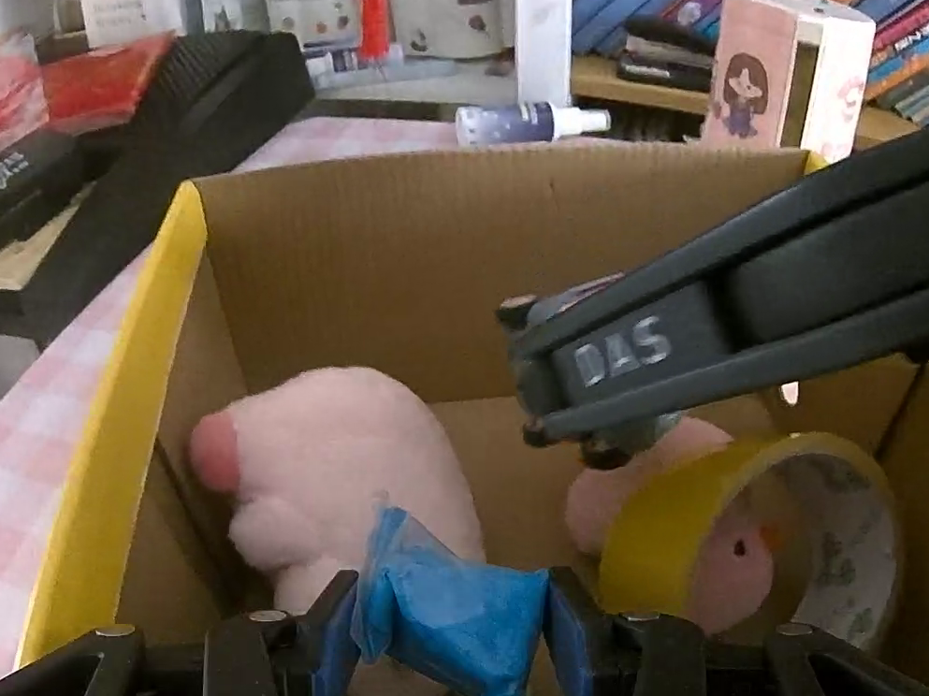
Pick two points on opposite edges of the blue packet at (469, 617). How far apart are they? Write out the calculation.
True span ≈ 3.7 cm
Opposite edges: (360, 576), (537, 643)
Apparent span = √((537 − 360)² + (643 − 576)²) = 189 px
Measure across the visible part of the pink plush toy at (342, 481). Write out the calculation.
True span ≈ 6.6 cm
Opposite edges: (235, 512), (453, 449)
Apparent span = √((453 − 235)² + (512 − 449)²) = 227 px
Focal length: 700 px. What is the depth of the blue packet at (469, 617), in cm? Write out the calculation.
Distance from the camera = focal length × true span ÷ apparent span = 700 × 3.7 ÷ 189 = 13.7 cm
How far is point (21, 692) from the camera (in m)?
0.071
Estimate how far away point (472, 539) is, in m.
0.197
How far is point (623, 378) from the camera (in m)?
0.098
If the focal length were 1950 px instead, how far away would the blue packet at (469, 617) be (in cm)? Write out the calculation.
Distance from the camera = focal length × true span ÷ apparent span = 1950 × 3.7 ÷ 189 = 38.2 cm
